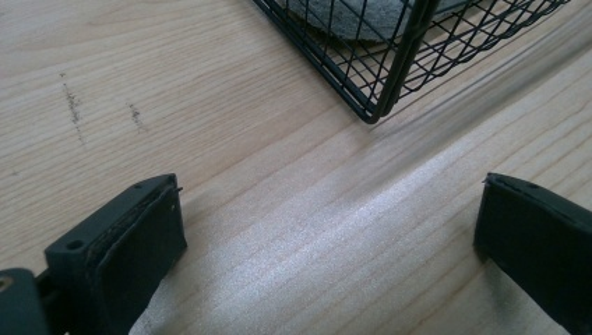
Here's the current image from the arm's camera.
sensor-to-point (493, 98) distance (mm): 122
closest to lens, point (238, 296) or point (4, 84): point (238, 296)
larger camera distance point (419, 151) or point (144, 251): point (419, 151)
depth to point (380, 260) (mm): 94
point (391, 158) camera distance (mm): 110
dist point (238, 296) to point (419, 151) (mm): 79
